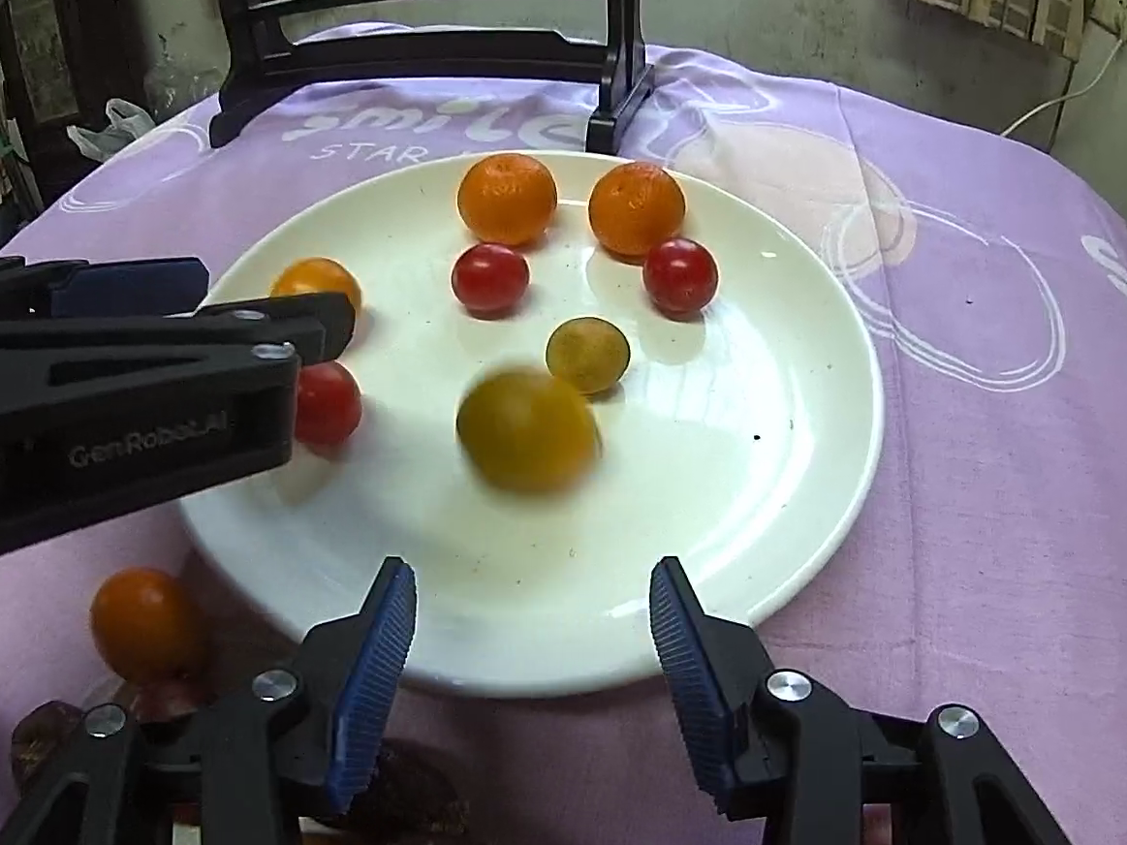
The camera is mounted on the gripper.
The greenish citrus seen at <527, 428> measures 4.5 cm across.
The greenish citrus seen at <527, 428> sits 17.4 cm from the camera.
